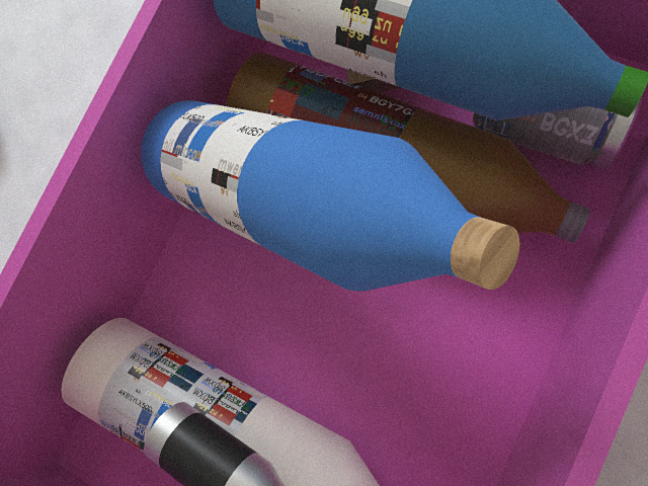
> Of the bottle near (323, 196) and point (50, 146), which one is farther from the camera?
It would be point (50, 146).
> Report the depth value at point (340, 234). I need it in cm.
Depth: 26.7 cm.
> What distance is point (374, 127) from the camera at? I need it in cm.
Roughly 43.4 cm from the viewpoint.
